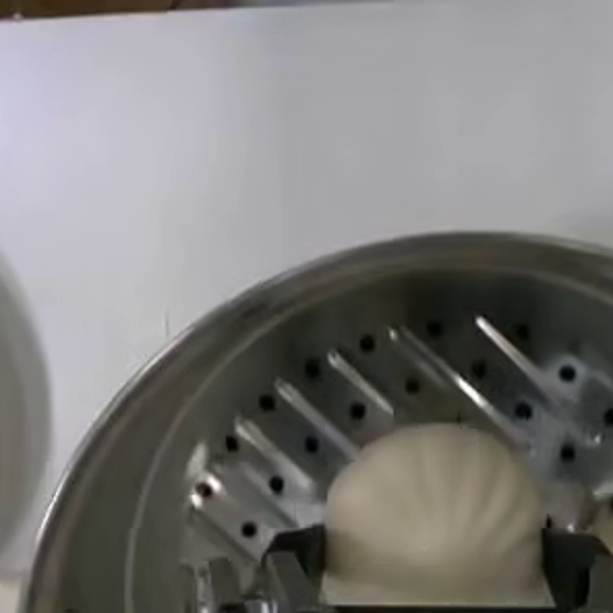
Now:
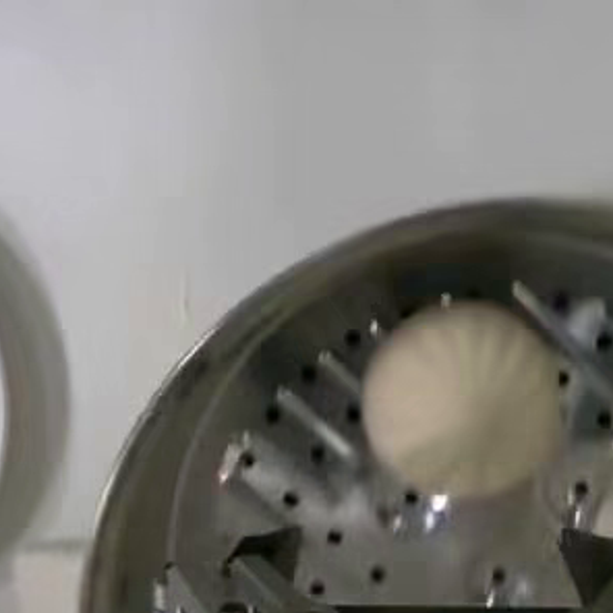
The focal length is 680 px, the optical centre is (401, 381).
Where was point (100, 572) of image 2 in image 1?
[39, 606]
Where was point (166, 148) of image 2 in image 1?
[148, 171]
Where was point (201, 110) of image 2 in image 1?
[183, 134]
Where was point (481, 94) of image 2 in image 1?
[463, 117]
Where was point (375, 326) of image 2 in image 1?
[336, 359]
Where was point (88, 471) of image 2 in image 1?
hidden
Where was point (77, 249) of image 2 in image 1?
[60, 271]
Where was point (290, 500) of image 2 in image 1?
[249, 530]
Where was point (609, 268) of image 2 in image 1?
[573, 299]
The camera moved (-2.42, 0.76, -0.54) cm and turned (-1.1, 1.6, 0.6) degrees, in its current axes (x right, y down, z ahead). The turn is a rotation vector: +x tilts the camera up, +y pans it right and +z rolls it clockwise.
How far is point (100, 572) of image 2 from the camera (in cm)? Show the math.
Match in image 1: (39, 606)
Lens distortion: small
Without the rotation = (39, 606) rotated by (1.1, -1.6, -0.6) degrees = (19, 599)
Shift in x = 19 - 100 = -81 px
Pixels from centre = 19 - 401 = -382 px
Depth = (focal length * move right - pixels from centre * move ahead) / shift = (680 * (-2.42) - (-382) * (-0.54)) / (-81) = (-1645.6 - 206.28) / (-81) = -1851.88 / (-81) = 22.9 cm
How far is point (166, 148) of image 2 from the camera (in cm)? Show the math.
Match in image 1: (148, 171)
Lens distortion: small
Without the rotation = (148, 171) rotated by (1.1, -1.6, -0.6) degrees = (122, 157)
Shift in x = 122 - 166 = -44 px
Pixels from centre = 122 - 401 = -279 px
Depth = (focal length * move right - pixels from centre * move ahead) / shift = (680 * (-2.42) - (-279) * (-0.54)) / (-44) = (-1645.6 - 150.66) / (-44) = -1796.26 / (-44) = 40.8 cm
